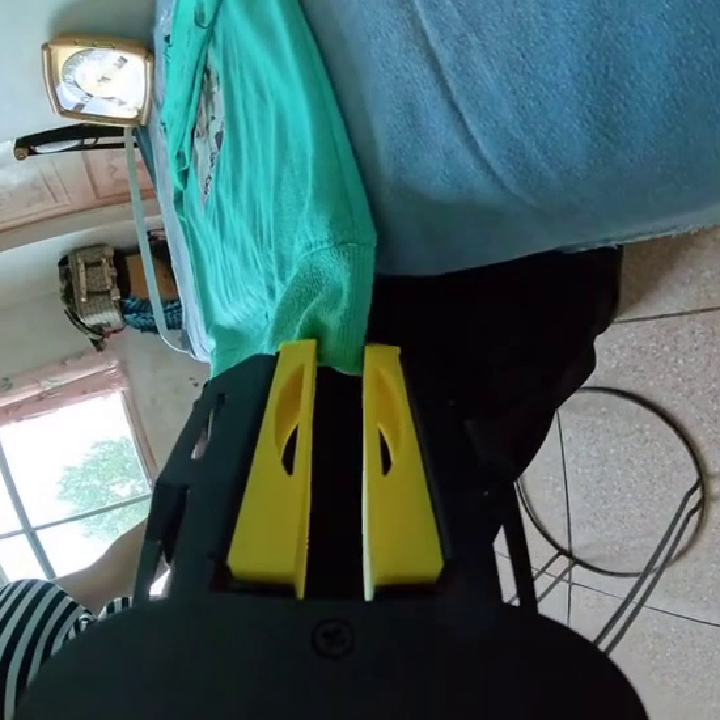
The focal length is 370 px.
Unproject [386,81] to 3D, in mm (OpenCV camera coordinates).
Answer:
(15, -134, 148)

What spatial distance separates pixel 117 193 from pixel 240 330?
2.113 metres

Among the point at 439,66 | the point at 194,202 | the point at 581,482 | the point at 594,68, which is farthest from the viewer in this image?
the point at 581,482

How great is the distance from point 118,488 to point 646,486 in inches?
156.34

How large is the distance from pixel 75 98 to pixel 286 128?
1338 millimetres

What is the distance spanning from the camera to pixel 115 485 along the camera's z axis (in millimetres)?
3009

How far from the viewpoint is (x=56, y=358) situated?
8.325 ft

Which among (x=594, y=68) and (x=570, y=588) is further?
(x=570, y=588)

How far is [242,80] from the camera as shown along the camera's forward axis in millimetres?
285

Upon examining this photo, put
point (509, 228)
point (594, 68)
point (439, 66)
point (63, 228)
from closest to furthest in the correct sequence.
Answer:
point (594, 68)
point (439, 66)
point (509, 228)
point (63, 228)

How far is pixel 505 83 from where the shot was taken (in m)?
0.103

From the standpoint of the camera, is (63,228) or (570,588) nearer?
(570,588)

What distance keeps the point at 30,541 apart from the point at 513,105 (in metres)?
4.534

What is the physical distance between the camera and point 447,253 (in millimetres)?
192

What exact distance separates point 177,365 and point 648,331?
3.416m

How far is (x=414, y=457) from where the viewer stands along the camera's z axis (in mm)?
81

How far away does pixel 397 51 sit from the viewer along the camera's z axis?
0.442 feet

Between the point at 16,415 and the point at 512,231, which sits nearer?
the point at 512,231

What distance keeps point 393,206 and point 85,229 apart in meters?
2.585

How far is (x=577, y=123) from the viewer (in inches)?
3.75

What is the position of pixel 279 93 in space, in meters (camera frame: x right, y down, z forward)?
(-0.055, -0.191, 0.218)

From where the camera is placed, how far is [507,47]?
94 mm

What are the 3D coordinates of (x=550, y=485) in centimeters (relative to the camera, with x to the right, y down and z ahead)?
(49.9, 32.4, 85.8)
